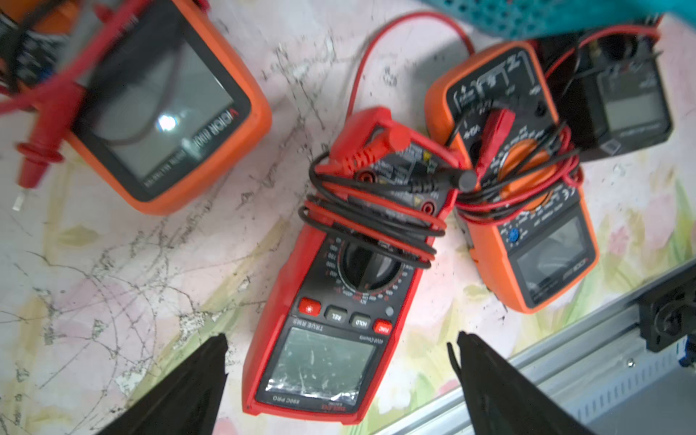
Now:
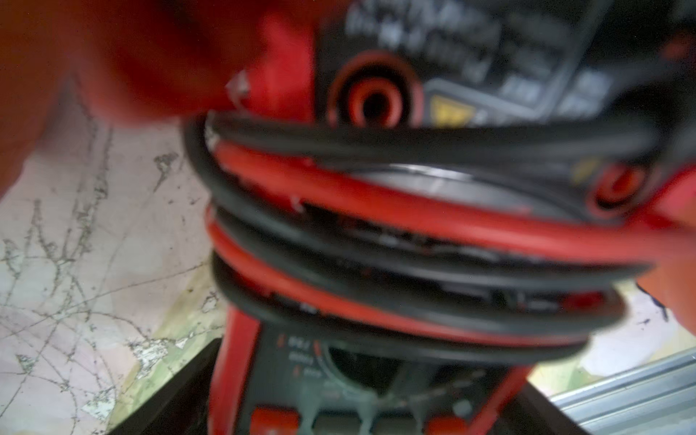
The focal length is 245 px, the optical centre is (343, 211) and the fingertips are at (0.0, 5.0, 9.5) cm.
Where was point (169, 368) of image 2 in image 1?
[200, 339]
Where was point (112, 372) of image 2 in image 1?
[157, 341]
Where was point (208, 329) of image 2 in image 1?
[237, 305]
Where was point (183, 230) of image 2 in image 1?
[244, 233]
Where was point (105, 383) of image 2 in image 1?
[147, 352]
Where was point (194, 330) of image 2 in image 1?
[228, 306]
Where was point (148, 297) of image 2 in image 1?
[207, 277]
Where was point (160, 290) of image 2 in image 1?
[216, 273]
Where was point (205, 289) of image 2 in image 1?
[244, 274]
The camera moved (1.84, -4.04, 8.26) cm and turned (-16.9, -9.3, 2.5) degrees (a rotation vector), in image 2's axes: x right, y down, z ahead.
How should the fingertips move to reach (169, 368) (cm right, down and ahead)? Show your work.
In image 1: (200, 339)
Lens distortion: small
Corrected for the turn = (200, 339) rotated by (16.9, 9.3, -2.5) degrees = (263, 256)
Shift in y = 256 − 368 = -112 px
Pixels from centre = 256 − 211 = 45 px
Depth = (focal length × move down − pixels from centre × move ahead) / shift = (245 × (-4.04) − 45 × 8.26) / (-112) = (-989.8 − 371.7) / (-112) = -1361.5 / (-112) = 12.2 cm
Right of the camera ≈ -8.7 cm
Down from the camera ≈ 7.4 cm
From the fingertips = (right, down, depth) − fingertips = (-8.7, 7.4, 12.2) − (0.0, 5.0, 9.5) = (-8.7, 2.4, 2.7) cm
Between the fingers? no
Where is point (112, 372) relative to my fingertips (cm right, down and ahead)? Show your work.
In image 1: (157, 341)
Lens distortion: small
Corrected for the turn = (157, 341) rotated by (16.9, 9.3, -2.5) degrees = (231, 257)
Shift in x = 231 − 112 = 119 px
Pixels from centre = 231 − 343 = -112 px
Depth = (focal length × move right − pixels from centre × move ahead) / shift = (245 × 1.84 − (-112) × 8.26) / 119 = (450.8 − (-925.12)) / 119 = 1375.92 / 119 = 11.6 cm
Right of the camera ≈ -10.9 cm
Down from the camera ≈ 7.2 cm
From the fingertips = (right, down, depth) − fingertips = (-10.9, 7.2, 11.6) − (0.0, 5.0, 9.5) = (-10.9, 2.2, 2.1) cm
Between the fingers? no
